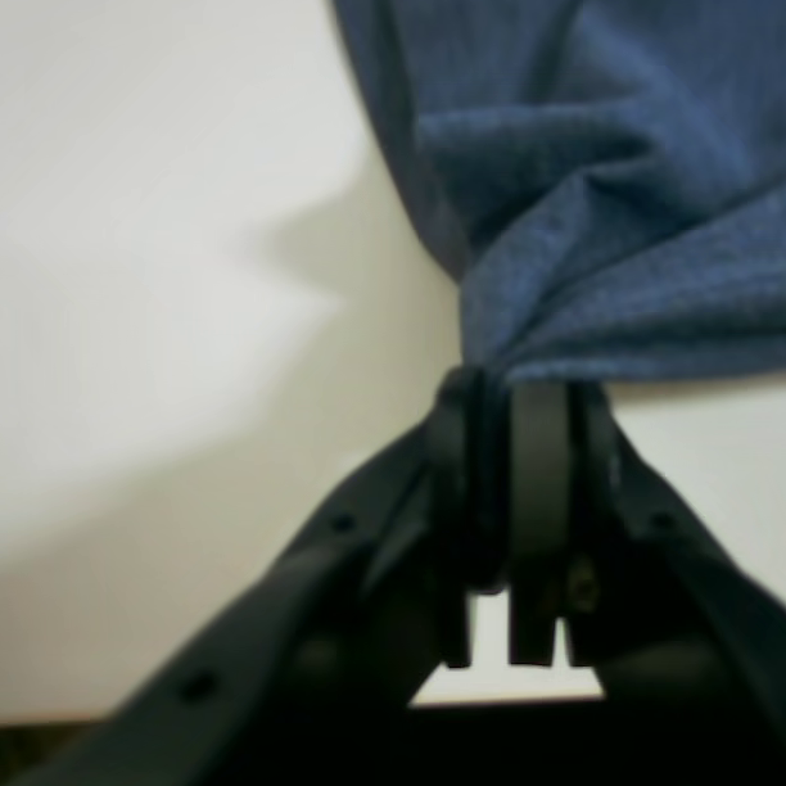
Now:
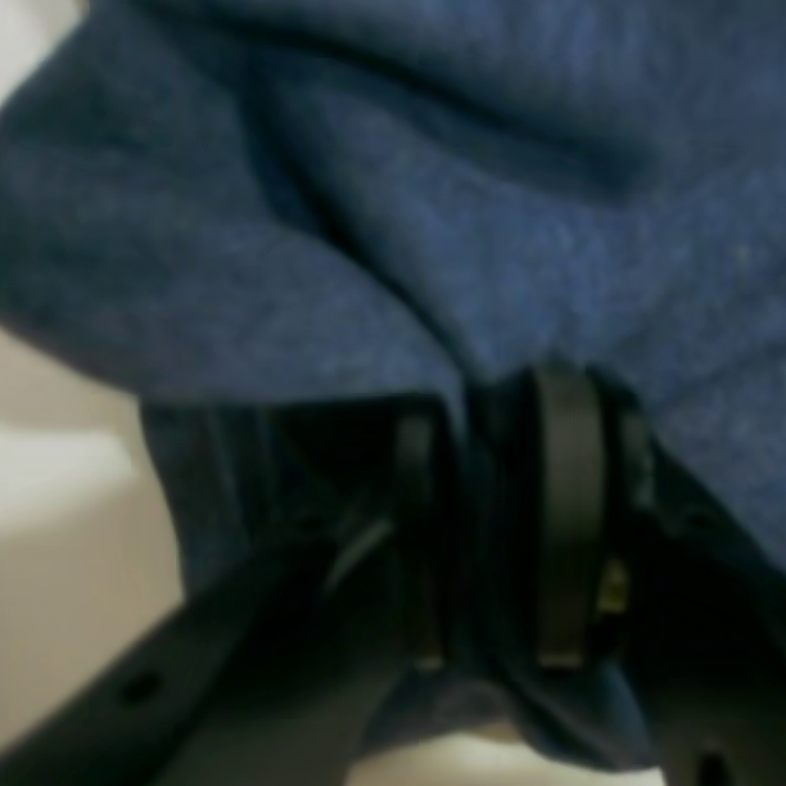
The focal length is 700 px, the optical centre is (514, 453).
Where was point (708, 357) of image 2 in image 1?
out of view
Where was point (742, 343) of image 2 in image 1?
out of view
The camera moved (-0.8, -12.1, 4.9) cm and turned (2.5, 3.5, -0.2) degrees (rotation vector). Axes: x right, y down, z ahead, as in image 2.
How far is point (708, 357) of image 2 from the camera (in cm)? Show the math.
Same point in image 1: out of view, so can't triangulate
Estimated depth: about 12.0 cm
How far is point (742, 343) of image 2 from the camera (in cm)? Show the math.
Same point in image 1: out of view, so can't triangulate
Estimated depth: about 12.1 cm
